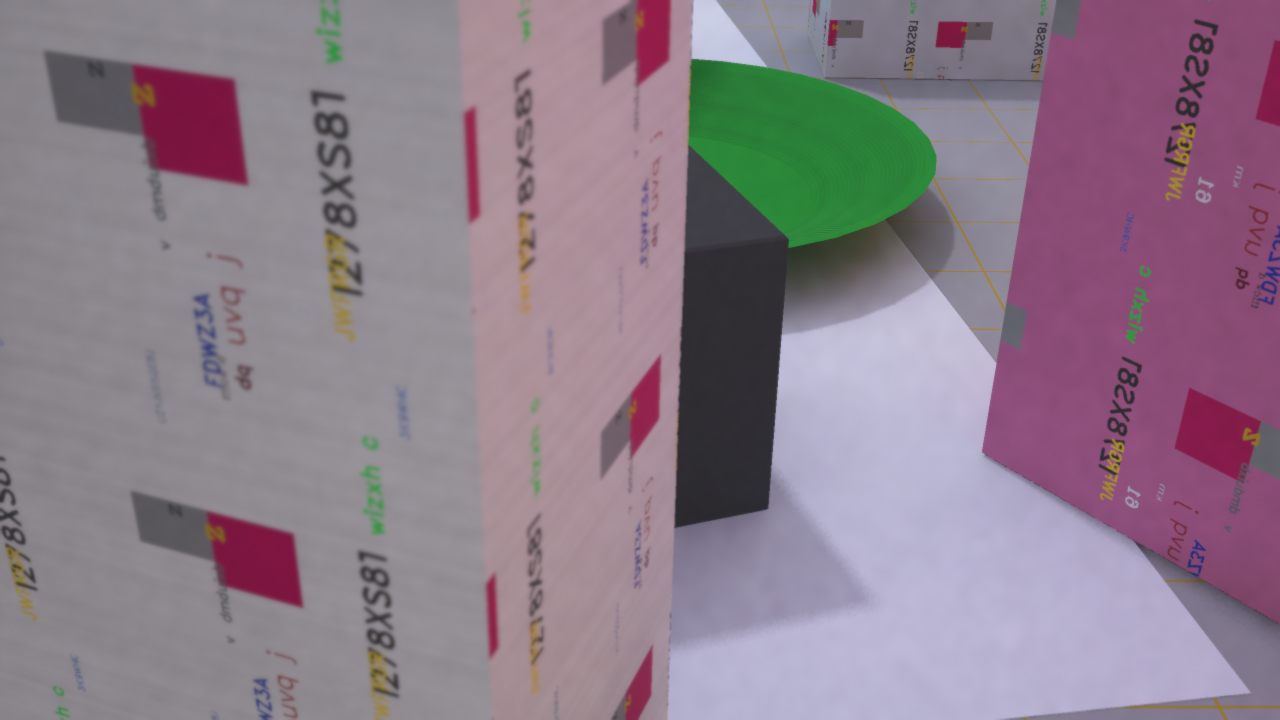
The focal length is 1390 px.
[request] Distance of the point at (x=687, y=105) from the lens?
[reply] Roughly 18.8 cm
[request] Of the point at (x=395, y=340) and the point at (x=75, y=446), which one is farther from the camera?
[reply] The point at (x=75, y=446)
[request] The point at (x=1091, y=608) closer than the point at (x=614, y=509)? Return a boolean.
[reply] False
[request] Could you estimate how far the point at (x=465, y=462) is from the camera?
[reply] Roughly 14.5 cm
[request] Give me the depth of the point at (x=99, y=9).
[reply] Roughly 13.5 cm
